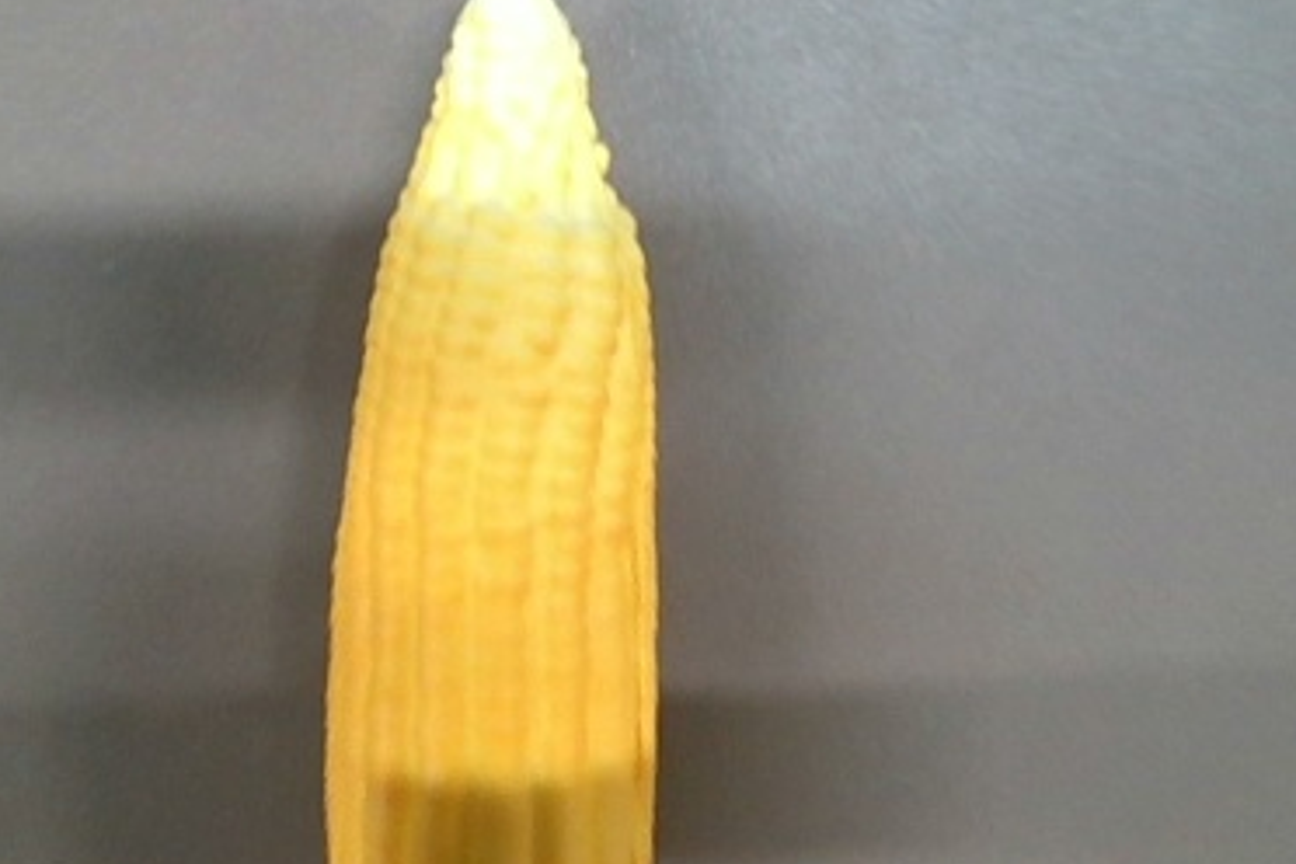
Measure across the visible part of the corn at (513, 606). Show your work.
Physical span ≈ 4.3 cm
Edge pixels: (332, 606), (656, 606)
Apparent span = 656 − 332 = 324 px
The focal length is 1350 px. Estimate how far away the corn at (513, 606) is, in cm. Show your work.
Depth = focal length × physical span / apparent span = 1350 × 4.3 / 324 = 17.9 cm
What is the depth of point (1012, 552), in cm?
20.7
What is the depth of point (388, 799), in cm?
17.5
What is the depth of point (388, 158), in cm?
19.9
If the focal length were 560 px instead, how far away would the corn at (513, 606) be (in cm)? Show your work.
Depth = focal length × physical span / apparent span = 560 × 4.3 / 324 = 7.4 cm
